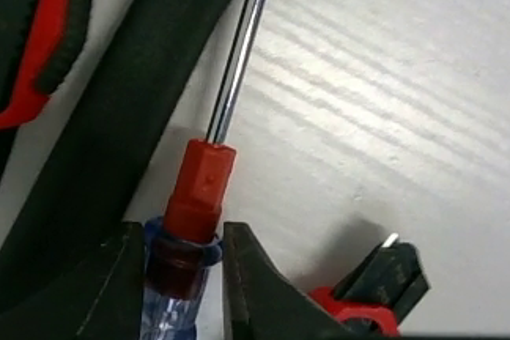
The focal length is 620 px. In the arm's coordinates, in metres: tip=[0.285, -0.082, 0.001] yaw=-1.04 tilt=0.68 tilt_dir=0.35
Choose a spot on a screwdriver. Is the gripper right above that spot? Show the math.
Screwdriver: at (181, 240)
Going straight down, the gripper lands at: (181, 236)
Offset right in the image ≈ -0.001 m
Offset up in the image ≈ 0.002 m
Image right, in the arm's axes = (cos(yaw), sin(yaw)) = (cos(-1.04), sin(-1.04)) = (0.506, -0.862)
Image up, in the arm's axes = (-sin(yaw), cos(yaw)) = (0.862, 0.506)
Move = offset right × image right + offset up × image up = -0.001 × (0.506, -0.862) + 0.002 × (0.862, 0.506) = (0.001, 0.002) m
Target = tip + move = (0.285, -0.082) + (0.001, 0.002) = (0.286, -0.080) m
Distance to move = √(0.001² + 0.002²) = 0.002 m
Lined up (within 0.02 m)? 0.002 < 0.02, so yes
